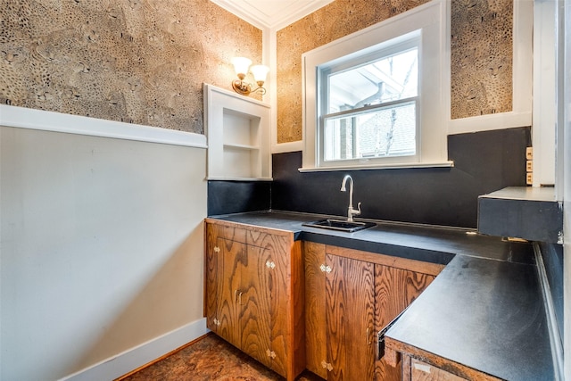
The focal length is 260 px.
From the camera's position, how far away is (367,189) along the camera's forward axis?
2018 mm

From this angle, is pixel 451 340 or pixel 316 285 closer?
pixel 451 340

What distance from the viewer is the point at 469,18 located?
5.20 ft

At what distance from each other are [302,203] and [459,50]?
1.60 meters

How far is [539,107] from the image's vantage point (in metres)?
1.29

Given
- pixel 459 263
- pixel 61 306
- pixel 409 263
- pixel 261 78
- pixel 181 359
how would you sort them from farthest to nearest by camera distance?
pixel 261 78, pixel 181 359, pixel 61 306, pixel 409 263, pixel 459 263

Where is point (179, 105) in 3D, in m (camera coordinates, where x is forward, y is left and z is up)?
(2.03, 0.83, 0.67)

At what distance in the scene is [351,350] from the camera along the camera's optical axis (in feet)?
4.61

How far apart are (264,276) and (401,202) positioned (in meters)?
1.09

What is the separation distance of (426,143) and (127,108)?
205 centimetres

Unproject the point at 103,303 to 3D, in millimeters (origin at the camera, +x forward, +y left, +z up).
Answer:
(1627, 1145, -715)

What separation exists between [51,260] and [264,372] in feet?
4.73

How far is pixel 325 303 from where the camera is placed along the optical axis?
1514mm

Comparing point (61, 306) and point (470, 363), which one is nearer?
point (470, 363)

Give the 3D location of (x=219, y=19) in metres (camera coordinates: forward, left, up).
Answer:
(2.30, 0.59, 1.53)

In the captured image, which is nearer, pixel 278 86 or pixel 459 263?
pixel 459 263

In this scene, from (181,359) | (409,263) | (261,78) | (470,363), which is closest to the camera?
(470,363)

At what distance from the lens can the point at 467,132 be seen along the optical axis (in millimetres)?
1596

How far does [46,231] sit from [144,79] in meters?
1.14

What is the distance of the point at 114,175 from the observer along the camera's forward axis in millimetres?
1677

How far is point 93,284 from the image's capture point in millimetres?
1587

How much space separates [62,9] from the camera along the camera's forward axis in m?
1.49

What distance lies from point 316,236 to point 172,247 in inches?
45.1
